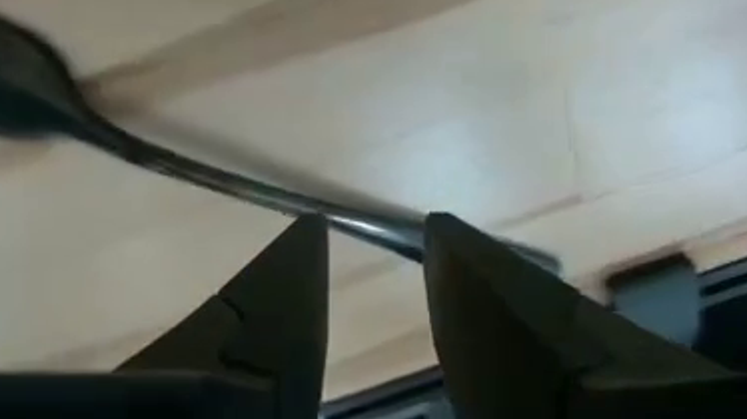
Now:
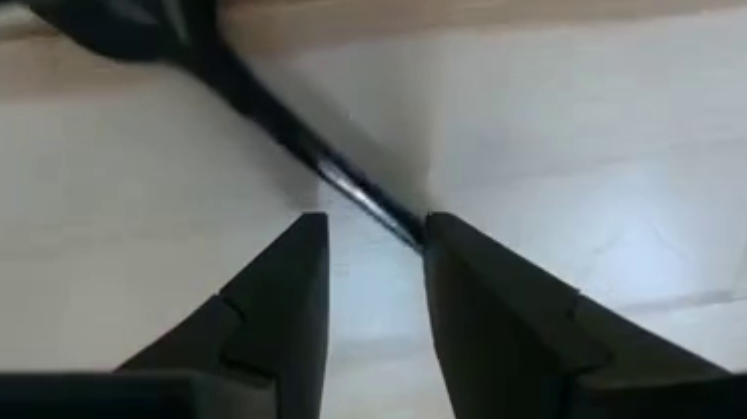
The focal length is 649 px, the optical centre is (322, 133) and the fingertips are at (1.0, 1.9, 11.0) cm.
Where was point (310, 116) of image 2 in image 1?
[190, 152]
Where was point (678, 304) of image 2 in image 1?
[541, 211]
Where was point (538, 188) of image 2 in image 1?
[394, 153]
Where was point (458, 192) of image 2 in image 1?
[348, 174]
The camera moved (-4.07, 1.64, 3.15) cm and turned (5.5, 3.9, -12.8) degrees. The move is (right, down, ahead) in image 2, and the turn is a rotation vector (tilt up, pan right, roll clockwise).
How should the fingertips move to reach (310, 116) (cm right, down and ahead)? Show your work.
In image 1: (190, 152)
Lens distortion: small
Without the rotation = (190, 152) rotated by (-5.5, -3.9, 12.8) degrees = (135, 180)
Shift in x = 135 − 310 = -175 px
Pixels from centre = 135 − 322 = -187 px
Depth = (focal length × move right − pixels from centre × move ahead) ÷ shift = (649 × (-4.07) − (-187) × 3.15) ÷ (-175) = (-2641.43 − (-589.05)) ÷ (-175) = -2052.38 ÷ (-175) = 11.7 cm
Right of the camera = (x − centre x) × depth ÷ focal length = (310 − 322) × 11.7 ÷ 649 = -0.2 cm
Down from the camera = (y − centre y) × depth ÷ focal length = (116 − 133) × 11.7 ÷ 649 = -0.3 cm
From the fingertips = (right, down, depth) − fingertips = (-0.2, -0.3, 11.7) − (1.0, 1.9, 11.0) = (-1.2, -2.2, 0.7) cm
Between the fingers? no
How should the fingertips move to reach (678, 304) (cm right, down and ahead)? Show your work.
In image 1: (541, 211)
Lens distortion: small
Without the rotation = (541, 211) rotated by (-5.5, -3.9, 12.8) degrees = (467, 315)
Shift in x = 467 − 678 = -211 px
Pixels from centre = 467 − 322 = 145 px
Depth = (focal length × move right − pixels from centre × move ahead) ÷ shift = (649 × (-4.07) − 145 × 3.15) ÷ (-211) = (-2641.43 − 456.75) ÷ (-211) = -3098.18 ÷ (-211) = 14.7 cm
Right of the camera = (x − centre x) × depth ÷ focal length = (678 − 322) × 14.7 ÷ 649 = 8.1 cm
Down from the camera = (y − centre y) × depth ÷ focal length = (304 − 133) × 14.7 ÷ 649 = 3.9 cm
From the fingertips = (right, down, depth) − fingertips = (8.1, 3.9, 14.7) − (1.0, 1.9, 11.0) = (7.1, 2.0, 3.7) cm
Between the fingers? no
